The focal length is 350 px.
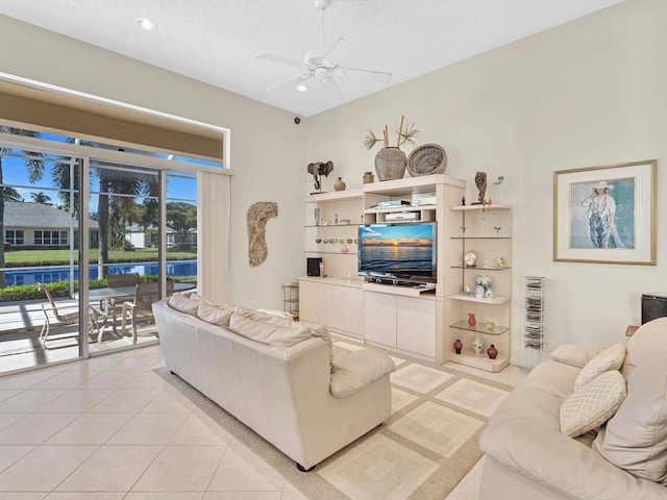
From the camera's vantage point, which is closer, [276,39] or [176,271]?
[276,39]

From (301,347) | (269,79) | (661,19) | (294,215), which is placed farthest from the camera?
(294,215)

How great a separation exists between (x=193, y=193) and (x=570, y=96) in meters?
4.55

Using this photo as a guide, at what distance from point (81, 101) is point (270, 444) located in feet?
13.4

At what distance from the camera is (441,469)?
2109mm

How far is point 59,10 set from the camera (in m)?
3.26

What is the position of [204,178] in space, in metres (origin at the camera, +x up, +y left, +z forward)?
(0.96, 1.73, 4.73)

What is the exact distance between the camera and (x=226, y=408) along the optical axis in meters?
2.68

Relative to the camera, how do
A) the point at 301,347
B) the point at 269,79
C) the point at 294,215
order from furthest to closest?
the point at 294,215 → the point at 269,79 → the point at 301,347

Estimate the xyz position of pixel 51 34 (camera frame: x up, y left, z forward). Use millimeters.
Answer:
(2201, 2884, 3590)

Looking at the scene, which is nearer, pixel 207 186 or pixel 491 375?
pixel 491 375

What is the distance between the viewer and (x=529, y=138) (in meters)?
3.65

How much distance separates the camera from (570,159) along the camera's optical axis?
3416 millimetres

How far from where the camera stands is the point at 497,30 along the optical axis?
3561mm

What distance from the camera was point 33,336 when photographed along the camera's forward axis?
153 inches

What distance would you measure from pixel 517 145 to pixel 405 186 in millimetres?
1231

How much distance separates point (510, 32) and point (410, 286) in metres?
2.86

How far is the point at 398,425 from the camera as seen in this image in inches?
102

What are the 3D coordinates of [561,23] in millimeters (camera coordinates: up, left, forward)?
(2218, -2228, 3434)

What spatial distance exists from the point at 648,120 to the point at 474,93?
1642 mm

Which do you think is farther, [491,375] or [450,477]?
[491,375]

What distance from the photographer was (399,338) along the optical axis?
4.14 meters

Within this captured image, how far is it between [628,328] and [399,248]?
220 cm
